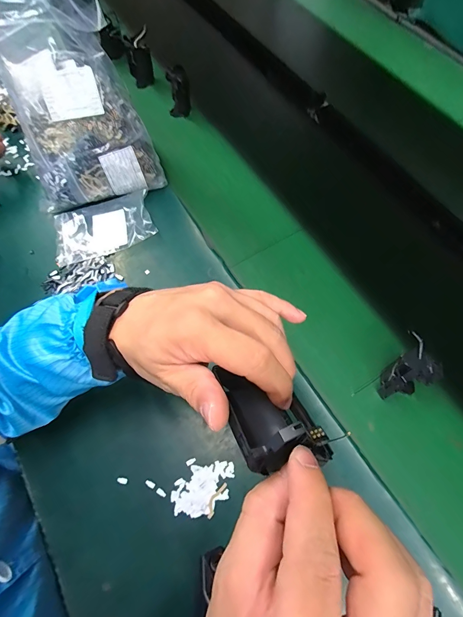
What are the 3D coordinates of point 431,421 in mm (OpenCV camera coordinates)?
(233, 132, 380)

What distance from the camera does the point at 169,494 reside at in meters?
0.36

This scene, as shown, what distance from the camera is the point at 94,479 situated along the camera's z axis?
1.212 ft

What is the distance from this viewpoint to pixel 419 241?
28.31 inches

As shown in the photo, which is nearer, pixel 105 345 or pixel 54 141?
pixel 105 345

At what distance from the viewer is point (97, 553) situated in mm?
341

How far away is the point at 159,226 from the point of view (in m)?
0.48

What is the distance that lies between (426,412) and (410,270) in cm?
45.2

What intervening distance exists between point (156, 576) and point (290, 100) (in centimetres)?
73.5

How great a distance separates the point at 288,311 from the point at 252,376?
97 mm

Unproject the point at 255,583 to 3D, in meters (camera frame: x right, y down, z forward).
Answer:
(0.010, 0.121, 0.143)

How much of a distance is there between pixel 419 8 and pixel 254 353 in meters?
0.89

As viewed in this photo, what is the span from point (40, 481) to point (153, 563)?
0.16 meters

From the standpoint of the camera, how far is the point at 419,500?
0.36 metres

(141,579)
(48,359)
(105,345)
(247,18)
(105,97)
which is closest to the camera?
(105,345)

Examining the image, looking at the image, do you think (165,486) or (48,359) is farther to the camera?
(165,486)

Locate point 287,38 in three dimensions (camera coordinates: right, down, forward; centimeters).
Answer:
(15.2, -73.8, 89.7)

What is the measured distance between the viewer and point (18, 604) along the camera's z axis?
0.880 ft

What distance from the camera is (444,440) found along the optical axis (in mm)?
371

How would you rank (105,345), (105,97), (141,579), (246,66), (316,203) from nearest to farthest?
(105,345)
(141,579)
(105,97)
(246,66)
(316,203)

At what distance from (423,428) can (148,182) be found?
0.49 metres

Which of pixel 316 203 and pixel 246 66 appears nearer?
pixel 246 66

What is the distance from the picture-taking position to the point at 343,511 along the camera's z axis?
0.473 ft
